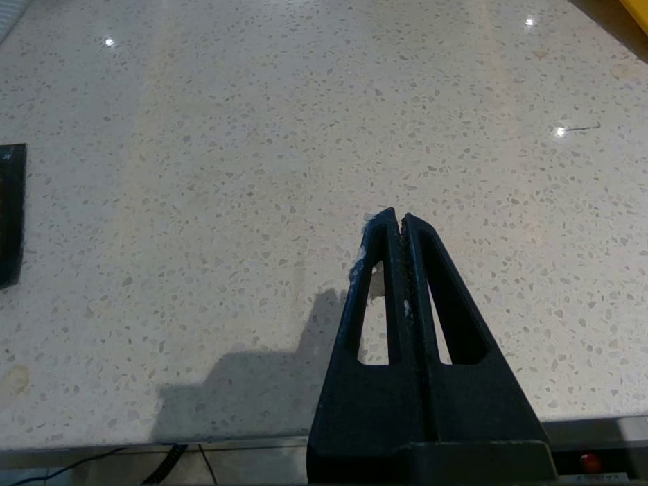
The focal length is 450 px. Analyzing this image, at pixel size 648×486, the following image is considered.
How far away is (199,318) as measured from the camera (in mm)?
216

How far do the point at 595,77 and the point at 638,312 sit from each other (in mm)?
147

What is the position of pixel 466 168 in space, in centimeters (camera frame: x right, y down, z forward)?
(7.8, -4.1, 23.8)

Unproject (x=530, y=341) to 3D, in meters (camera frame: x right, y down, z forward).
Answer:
(0.094, 0.045, 0.197)

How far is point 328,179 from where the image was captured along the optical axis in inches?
9.56

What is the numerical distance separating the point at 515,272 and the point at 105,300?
20.1 cm

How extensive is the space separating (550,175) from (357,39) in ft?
0.487

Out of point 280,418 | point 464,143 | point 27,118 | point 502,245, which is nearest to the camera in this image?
point 280,418

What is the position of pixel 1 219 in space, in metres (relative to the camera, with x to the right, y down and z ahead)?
(-0.168, -0.012, 0.244)

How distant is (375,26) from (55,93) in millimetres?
205

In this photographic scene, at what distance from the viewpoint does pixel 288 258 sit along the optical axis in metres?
0.225

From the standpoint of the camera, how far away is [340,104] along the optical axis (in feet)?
0.867

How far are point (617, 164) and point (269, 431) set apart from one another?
0.224m

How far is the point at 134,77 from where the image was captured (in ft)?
0.941

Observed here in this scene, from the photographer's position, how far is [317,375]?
20.0 centimetres

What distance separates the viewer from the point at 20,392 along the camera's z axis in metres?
0.210

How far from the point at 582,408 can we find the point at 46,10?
0.406m

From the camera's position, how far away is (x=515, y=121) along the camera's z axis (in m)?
0.248

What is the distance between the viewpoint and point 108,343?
8.49 inches

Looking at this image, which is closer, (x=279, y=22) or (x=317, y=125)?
(x=317, y=125)

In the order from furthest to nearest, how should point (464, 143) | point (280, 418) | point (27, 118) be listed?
1. point (27, 118)
2. point (464, 143)
3. point (280, 418)

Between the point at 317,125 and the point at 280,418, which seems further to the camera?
the point at 317,125
